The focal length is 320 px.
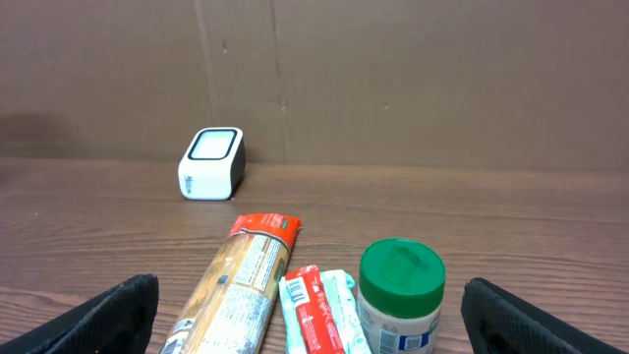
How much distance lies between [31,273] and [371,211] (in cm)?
44.4

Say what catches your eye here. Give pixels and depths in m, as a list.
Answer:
- plain brown wall (442, 80): 0.538 m

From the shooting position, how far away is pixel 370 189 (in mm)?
534

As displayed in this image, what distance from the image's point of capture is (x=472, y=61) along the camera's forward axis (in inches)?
20.38

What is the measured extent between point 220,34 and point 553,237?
1.978ft

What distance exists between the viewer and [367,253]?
262 millimetres

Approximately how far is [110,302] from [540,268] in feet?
1.353

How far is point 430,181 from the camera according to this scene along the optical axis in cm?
54.8

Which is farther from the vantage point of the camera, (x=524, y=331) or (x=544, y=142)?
(x=544, y=142)

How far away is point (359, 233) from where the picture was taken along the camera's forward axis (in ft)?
1.399

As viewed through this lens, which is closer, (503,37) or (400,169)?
(503,37)

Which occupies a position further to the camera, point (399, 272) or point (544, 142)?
point (544, 142)

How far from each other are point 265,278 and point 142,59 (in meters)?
0.539

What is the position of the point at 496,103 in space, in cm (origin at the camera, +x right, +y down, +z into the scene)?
(31.4, -12.1, 53.6)

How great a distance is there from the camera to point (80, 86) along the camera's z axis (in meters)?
0.682

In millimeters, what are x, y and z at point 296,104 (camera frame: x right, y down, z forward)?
(-29, -134, 605)

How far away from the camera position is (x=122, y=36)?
0.615m

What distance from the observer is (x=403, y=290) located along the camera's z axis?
0.223m
